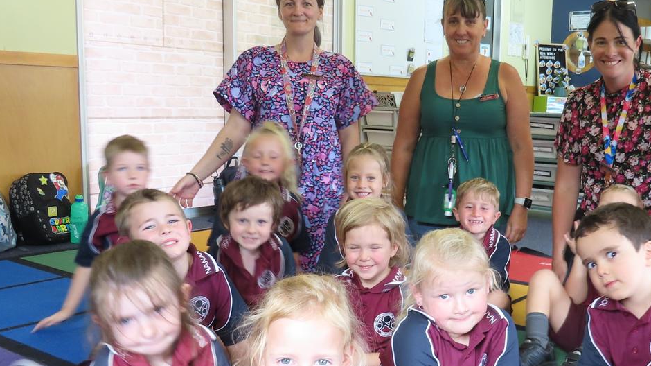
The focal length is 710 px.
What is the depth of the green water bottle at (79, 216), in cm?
473.4
